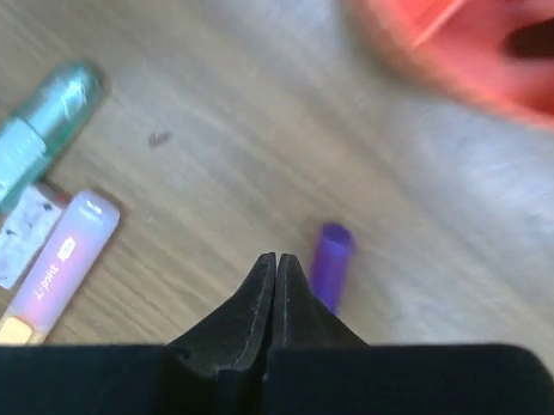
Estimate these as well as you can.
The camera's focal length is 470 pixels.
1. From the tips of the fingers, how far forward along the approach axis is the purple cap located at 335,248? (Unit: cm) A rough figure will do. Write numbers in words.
four centimetres
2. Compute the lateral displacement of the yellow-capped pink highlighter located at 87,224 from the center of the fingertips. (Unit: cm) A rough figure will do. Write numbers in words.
left: nine centimetres
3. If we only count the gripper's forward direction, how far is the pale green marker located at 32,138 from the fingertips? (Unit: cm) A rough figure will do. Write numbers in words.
eight centimetres
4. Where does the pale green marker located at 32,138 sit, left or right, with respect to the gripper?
left
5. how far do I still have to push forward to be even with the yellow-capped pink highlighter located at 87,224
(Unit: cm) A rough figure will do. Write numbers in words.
five centimetres
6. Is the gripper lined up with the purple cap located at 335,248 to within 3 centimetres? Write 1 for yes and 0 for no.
0
